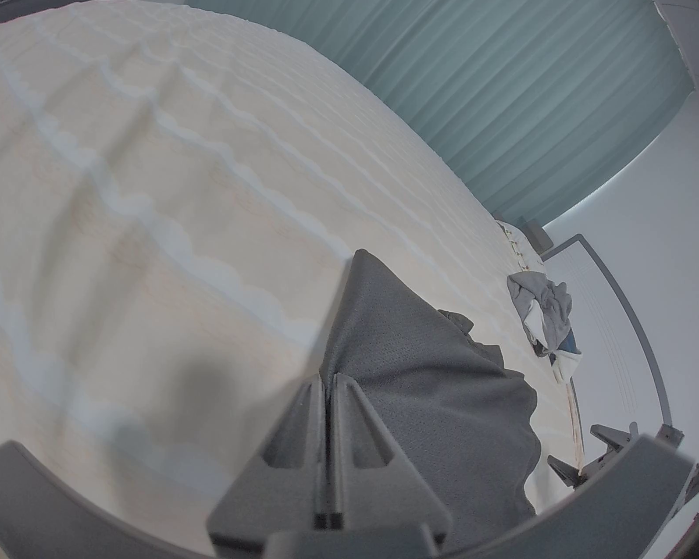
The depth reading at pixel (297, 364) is 0.106 m.
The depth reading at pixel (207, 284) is 0.093 m.
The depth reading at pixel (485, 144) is 1.242 m.
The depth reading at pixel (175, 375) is 0.069 m.
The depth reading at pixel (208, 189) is 0.115 m.
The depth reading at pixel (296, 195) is 0.166 m.
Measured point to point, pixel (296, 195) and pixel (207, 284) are 0.103 m apart.
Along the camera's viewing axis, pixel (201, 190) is 0.110 m out.
